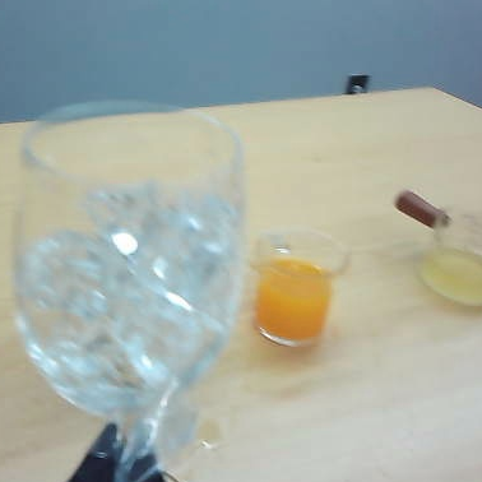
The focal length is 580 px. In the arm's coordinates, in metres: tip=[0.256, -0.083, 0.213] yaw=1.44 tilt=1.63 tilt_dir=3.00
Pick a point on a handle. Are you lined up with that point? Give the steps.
Handle: at (411, 202)
Going straight down, the gripper lands: below the image
Offset right in the image ≈ 0.203 m
Offset up in the image ≈ 0.380 m
Image right, in the arm's axes = (cos(yaw), sin(yaw)) = (cos(1.44), sin(1.44)) = (0.130, 0.991)
Image up, in the arm's axes = (-sin(yaw), cos(yaw)) = (-0.991, 0.130)
Move = offset right · image right + offset up · image up = 0.203 · (0.130, 0.991) + 0.380 · (-0.991, 0.130) = (-0.350, 0.251) m
Target = tip + move = (0.256, -0.083) + (-0.350, 0.251) = (-0.094, 0.168) m
Distance to move = √((-0.350)² + 0.251²) = 0.431 m
Lined up (within 0.02 m)? 0.431 ≥ 0.02, so no
